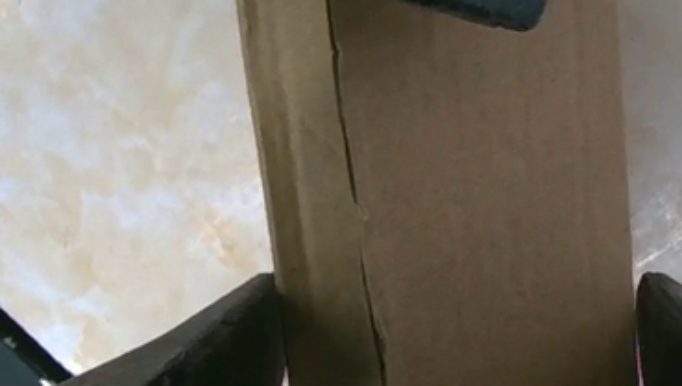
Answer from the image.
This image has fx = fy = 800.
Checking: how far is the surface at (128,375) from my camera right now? 10.0cm
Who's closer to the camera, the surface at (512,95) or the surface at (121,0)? The surface at (512,95)
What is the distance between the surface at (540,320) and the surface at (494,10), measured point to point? 5.9cm
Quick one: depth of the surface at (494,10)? 8.3cm
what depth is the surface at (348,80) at 10.6cm
